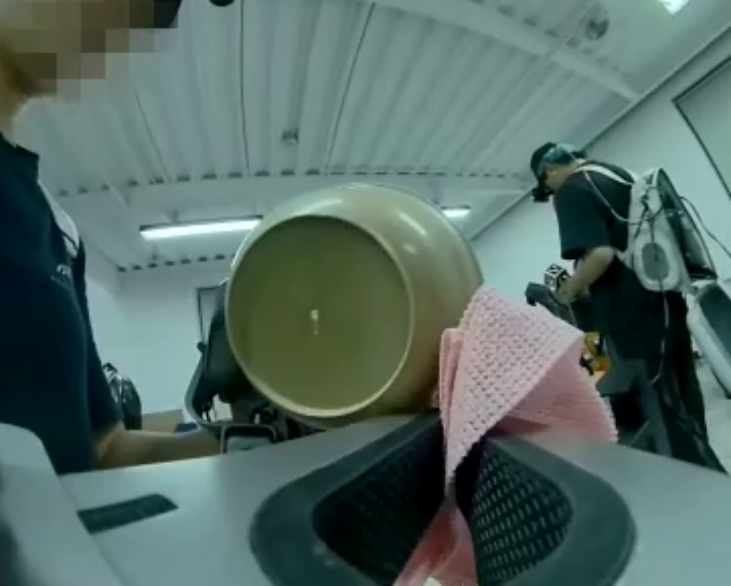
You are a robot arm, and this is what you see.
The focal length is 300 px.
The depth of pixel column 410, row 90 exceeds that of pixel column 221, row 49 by 0.5 meters.
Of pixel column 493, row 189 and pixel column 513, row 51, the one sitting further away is pixel column 493, row 189.
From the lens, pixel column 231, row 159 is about 2.6 meters away.
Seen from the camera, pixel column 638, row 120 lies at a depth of 2.1 meters.
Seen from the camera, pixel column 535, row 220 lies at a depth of 3.7 meters.
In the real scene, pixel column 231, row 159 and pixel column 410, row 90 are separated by 1.7 meters, point to point.
